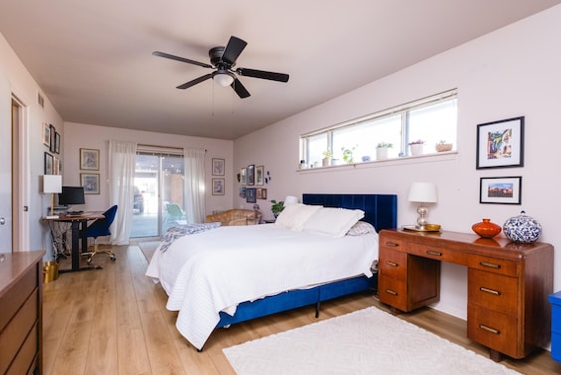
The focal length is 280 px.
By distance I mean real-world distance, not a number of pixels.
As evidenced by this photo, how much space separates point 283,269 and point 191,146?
5369 millimetres

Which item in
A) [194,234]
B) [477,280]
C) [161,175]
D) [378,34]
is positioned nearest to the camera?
[477,280]

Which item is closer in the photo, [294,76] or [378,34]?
[378,34]

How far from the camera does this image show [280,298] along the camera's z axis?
2.46 m

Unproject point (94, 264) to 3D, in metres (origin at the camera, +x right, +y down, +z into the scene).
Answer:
(-2.96, 1.23, 4.31)

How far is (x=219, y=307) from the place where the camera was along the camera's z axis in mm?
2072

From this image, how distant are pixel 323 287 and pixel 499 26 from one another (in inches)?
108

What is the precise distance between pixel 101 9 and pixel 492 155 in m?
3.44

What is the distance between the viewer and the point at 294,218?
380 centimetres

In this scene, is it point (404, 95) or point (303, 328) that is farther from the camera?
point (404, 95)

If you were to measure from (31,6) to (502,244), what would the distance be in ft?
13.1

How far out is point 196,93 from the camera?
4.02 metres

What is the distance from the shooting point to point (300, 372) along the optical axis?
180 cm

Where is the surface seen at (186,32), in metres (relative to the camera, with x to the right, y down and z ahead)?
(-0.82, -1.35, 2.46)

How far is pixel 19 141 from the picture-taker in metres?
3.16

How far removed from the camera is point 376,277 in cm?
317

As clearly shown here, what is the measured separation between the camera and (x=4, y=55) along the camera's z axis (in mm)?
2536

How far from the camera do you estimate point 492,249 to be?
2.05 m

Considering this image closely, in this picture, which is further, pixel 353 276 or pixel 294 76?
pixel 294 76

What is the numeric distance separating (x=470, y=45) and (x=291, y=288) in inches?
109

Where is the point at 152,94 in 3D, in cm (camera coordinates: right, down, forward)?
(-185, -134, 403)

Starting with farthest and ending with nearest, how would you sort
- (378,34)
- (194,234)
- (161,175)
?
(161,175) > (194,234) > (378,34)

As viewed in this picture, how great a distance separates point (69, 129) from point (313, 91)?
511cm
